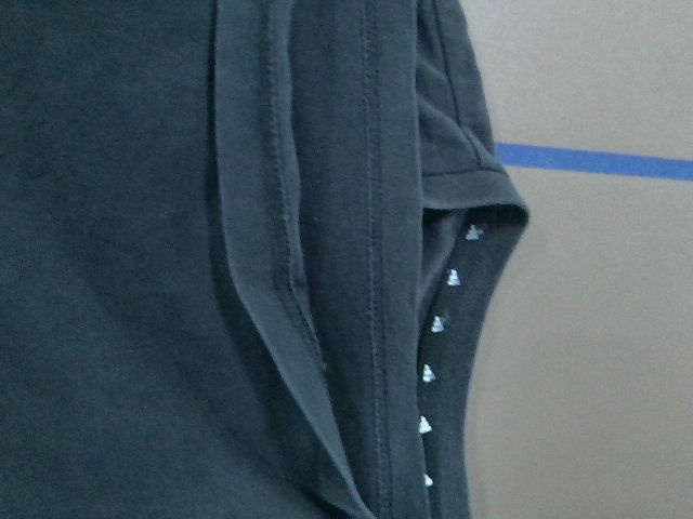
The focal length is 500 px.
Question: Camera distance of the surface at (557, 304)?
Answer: About 22.1 centimeters

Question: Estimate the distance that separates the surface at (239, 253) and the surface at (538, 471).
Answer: About 15.7 centimeters

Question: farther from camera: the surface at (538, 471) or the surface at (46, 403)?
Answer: The surface at (538, 471)

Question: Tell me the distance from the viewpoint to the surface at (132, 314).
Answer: About 17.4 centimeters

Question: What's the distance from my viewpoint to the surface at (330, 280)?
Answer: About 18.8 centimeters

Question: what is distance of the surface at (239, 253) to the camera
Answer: About 18.2 centimeters

